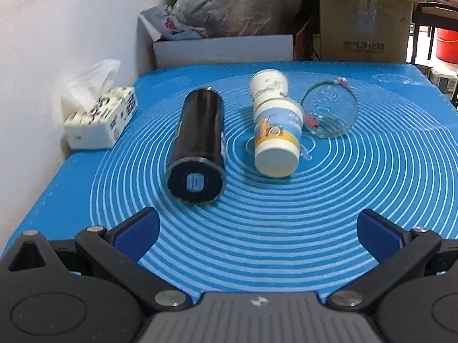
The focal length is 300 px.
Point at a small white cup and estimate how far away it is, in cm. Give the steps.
Pixel: (269, 84)
Opposite edges: (251, 94), (286, 77)
Size in pixels = √((286 − 251)² + (94 − 77)²) = 39 px
True size ≈ 6.6 cm
Depth = focal length × true size ÷ size in pixels = 300 × 6.6 ÷ 39 = 50.8 cm
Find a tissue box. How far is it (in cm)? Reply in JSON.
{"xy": [97, 128], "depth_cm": 42.1}
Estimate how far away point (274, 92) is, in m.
0.451
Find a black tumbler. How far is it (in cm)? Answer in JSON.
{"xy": [195, 168], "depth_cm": 31.4}
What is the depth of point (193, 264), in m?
0.271
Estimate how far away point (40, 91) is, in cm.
37.5
